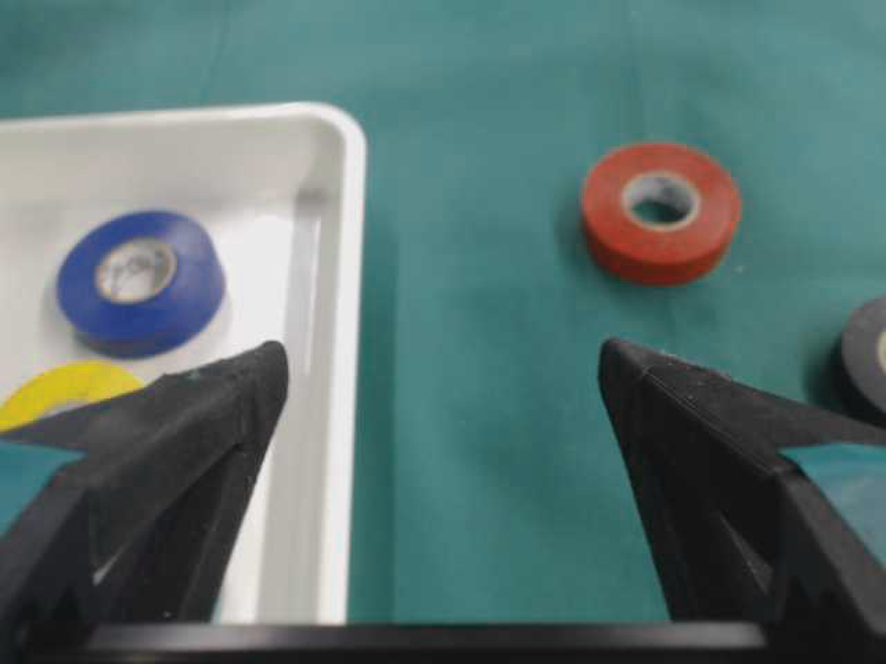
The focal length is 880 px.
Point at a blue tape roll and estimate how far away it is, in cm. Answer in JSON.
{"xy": [140, 287], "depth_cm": 42.1}
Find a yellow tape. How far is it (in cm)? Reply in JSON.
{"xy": [90, 381], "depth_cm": 38.5}
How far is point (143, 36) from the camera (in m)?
0.545
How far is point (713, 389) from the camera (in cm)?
12.5
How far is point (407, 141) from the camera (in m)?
0.484
